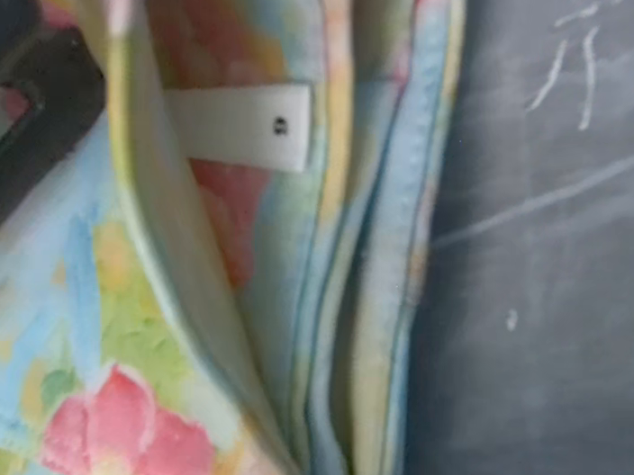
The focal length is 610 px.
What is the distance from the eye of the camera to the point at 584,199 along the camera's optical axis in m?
0.084

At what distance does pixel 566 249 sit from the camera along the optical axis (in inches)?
3.34

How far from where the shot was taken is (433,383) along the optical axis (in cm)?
9.5

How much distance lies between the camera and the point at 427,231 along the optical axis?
0.091 m

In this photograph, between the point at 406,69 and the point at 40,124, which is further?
the point at 40,124

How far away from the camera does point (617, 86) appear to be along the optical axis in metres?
0.082

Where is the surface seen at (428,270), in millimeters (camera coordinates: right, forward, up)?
(18, 95, -5)

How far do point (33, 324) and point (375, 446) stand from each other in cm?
7.3

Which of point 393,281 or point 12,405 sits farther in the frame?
point 12,405

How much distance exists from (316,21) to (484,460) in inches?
2.54

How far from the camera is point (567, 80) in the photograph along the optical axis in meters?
0.085

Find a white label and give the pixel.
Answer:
(244, 127)

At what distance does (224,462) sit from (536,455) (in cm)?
4.8

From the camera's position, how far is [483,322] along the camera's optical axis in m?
0.091

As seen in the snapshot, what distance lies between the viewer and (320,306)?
0.284 feet

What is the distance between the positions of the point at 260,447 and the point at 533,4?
0.234 feet

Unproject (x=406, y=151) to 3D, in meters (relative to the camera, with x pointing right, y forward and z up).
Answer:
(0.013, 0.090, 0.012)
